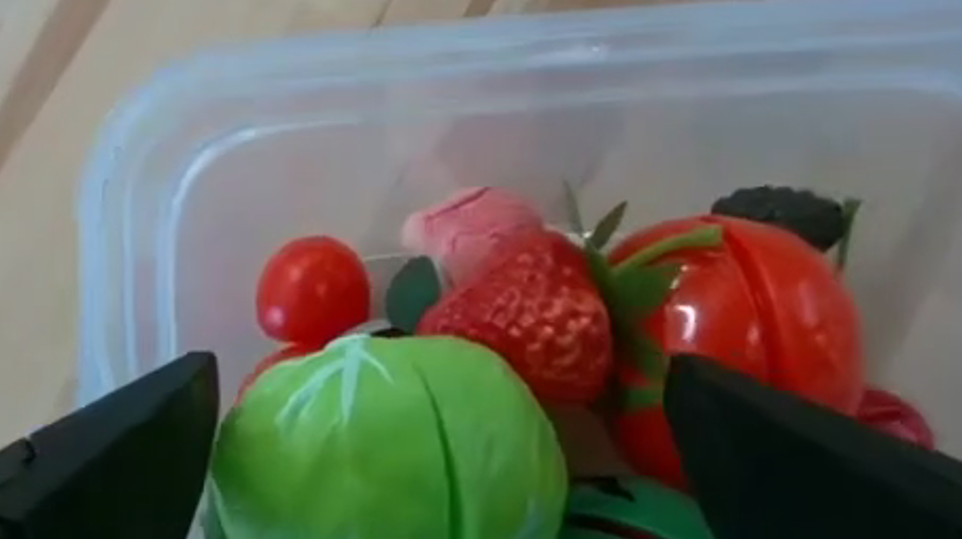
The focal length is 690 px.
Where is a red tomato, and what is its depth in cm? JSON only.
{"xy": [313, 304], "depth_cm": 14.4}
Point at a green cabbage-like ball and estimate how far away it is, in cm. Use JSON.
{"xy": [387, 461], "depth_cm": 9.0}
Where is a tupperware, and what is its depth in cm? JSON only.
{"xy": [884, 100], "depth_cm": 17.7}
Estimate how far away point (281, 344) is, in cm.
16.8
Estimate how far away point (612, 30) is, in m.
0.112
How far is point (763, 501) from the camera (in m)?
0.084
